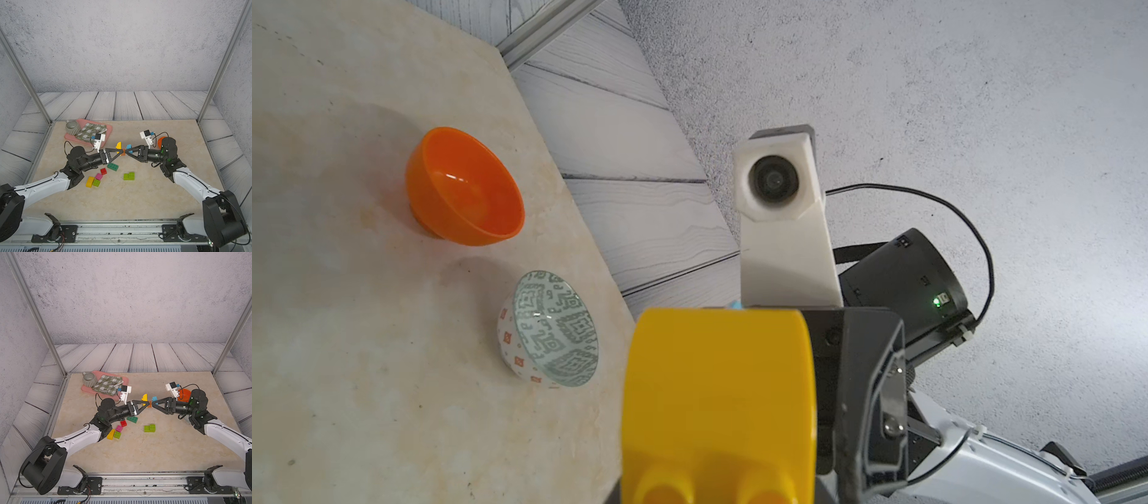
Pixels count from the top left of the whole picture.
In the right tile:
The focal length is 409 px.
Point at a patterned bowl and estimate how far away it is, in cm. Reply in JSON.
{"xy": [551, 330], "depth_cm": 44.7}
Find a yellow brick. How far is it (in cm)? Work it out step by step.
Location: (715, 435)
Edge pixels: (623, 452), (816, 454)
Apparent span = √((816 − 623)² + (454 − 452)²) = 193 px
Physical span ≈ 3.3 cm
Depth = focal length × physical span / apparent span = 409 × 3.3 / 193 = 7.0 cm
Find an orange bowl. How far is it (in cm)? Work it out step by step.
Location: (465, 186)
Edge pixels: (426, 230), (498, 158)
Apparent span = √((498 − 426)² + (230 − 158)²) = 102 px
Physical span ≈ 10.1 cm
Depth = focal length × physical span / apparent span = 409 × 10.1 / 102 = 40.5 cm
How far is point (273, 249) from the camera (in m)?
0.26
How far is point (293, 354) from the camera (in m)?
0.25
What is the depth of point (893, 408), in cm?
16.1
